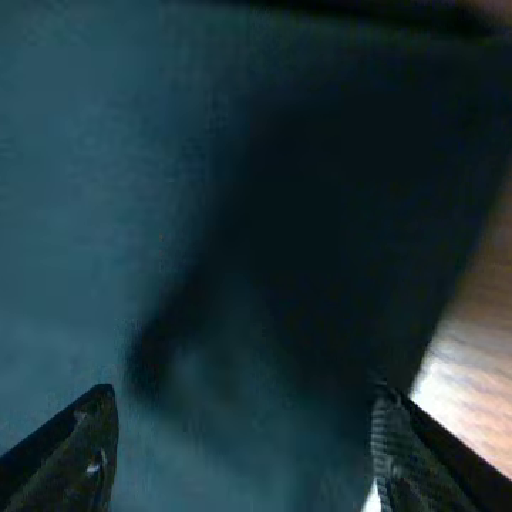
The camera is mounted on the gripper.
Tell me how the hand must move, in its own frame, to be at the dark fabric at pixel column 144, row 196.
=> 1.0 inches left / 1.4 inches up / 1.5 inches forward
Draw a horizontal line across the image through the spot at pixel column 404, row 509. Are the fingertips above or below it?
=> above
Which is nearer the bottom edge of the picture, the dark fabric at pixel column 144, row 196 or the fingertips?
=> the fingertips
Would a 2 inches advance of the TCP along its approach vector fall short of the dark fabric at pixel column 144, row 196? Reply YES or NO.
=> NO
